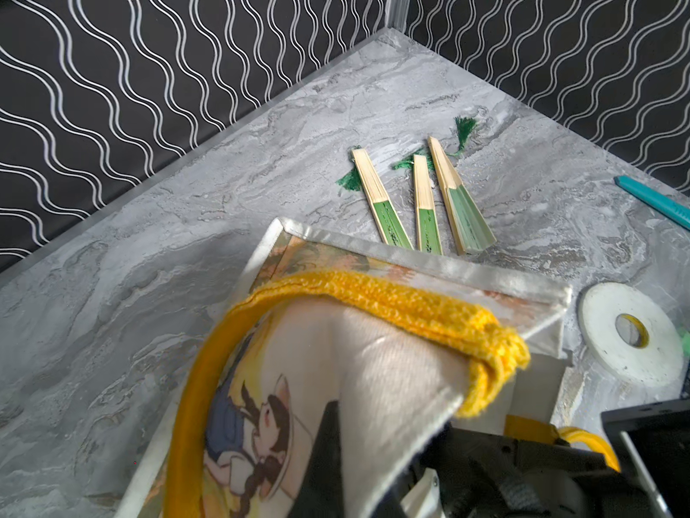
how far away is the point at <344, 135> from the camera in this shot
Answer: 48.4 centimetres
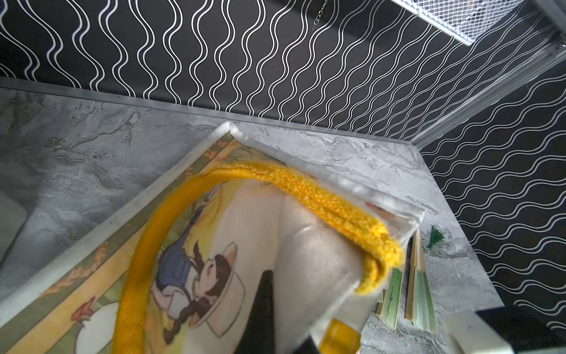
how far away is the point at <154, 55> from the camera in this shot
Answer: 33.8 centimetres
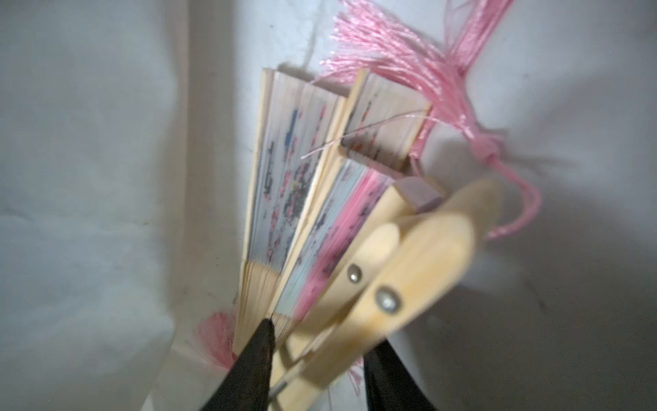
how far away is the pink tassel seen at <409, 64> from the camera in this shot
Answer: 7.7 centimetres
